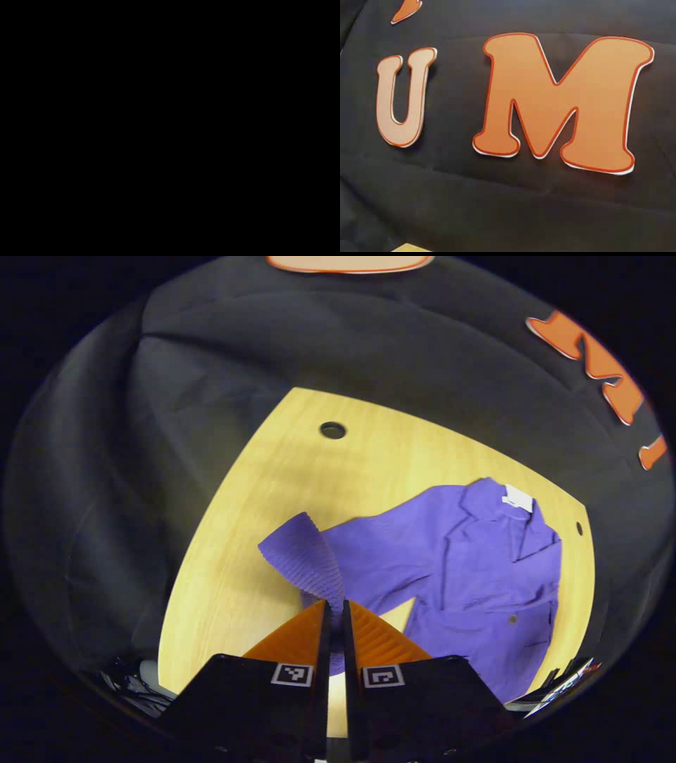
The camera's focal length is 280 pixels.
Along the camera's viewing axis, the spot at pixel <470, 178> is 0.667 metres out.
Of the pair the spot at pixel <606, 176> and the spot at pixel <443, 100>, the one farther out is the spot at pixel <443, 100>.
The spot at pixel <611, 107> and the spot at pixel <500, 129> differ in depth, and the closer of them is the spot at pixel <611, 107>.
Along the camera's viewing axis, the spot at pixel <551, 51> is 0.546 metres out.
From the viewpoint of this photo, the spot at pixel <461, 63> is 0.651 metres away.
From the spot at pixel <470, 178> to the spot at pixel <500, 129> it is 0.163 metres.
